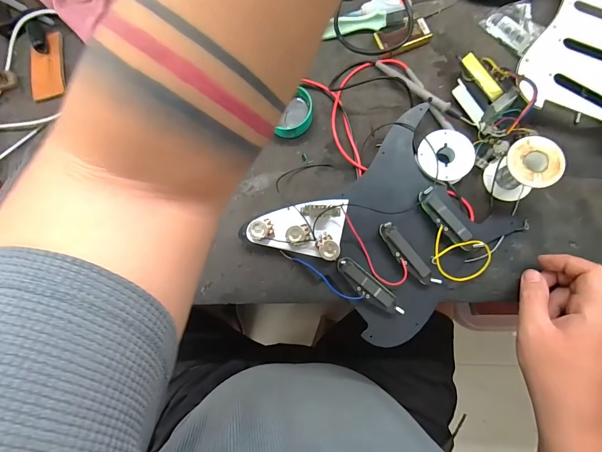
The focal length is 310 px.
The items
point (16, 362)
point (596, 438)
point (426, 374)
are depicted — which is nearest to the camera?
point (16, 362)

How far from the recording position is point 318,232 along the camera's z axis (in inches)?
14.25

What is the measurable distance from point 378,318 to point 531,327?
14.5cm

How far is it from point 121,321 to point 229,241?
10.80 inches

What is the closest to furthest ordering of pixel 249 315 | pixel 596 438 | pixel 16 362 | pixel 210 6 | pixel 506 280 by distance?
1. pixel 16 362
2. pixel 210 6
3. pixel 596 438
4. pixel 506 280
5. pixel 249 315

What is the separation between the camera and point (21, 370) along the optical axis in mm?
100

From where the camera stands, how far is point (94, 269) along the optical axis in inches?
4.75

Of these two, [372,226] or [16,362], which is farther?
[372,226]

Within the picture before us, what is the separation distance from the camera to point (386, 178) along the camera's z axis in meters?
0.369

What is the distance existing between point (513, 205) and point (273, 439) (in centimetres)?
35.2

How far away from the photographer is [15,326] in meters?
0.104

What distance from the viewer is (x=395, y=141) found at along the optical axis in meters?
0.375

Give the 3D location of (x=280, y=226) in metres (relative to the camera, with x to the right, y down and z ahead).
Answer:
(-0.024, 0.001, 0.372)

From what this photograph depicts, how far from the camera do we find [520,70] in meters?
0.364

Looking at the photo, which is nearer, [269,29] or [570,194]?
[269,29]

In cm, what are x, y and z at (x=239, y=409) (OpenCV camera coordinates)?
(-6.3, 18.8, 32.3)

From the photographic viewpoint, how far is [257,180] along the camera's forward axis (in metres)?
0.407

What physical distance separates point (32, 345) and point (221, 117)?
0.112m

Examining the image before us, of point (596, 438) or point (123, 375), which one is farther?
point (596, 438)

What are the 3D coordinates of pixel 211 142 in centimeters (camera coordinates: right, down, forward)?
(-4.3, -4.1, 15.3)

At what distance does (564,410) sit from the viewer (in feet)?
0.930

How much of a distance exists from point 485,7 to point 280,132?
322 millimetres

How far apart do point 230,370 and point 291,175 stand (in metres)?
0.334
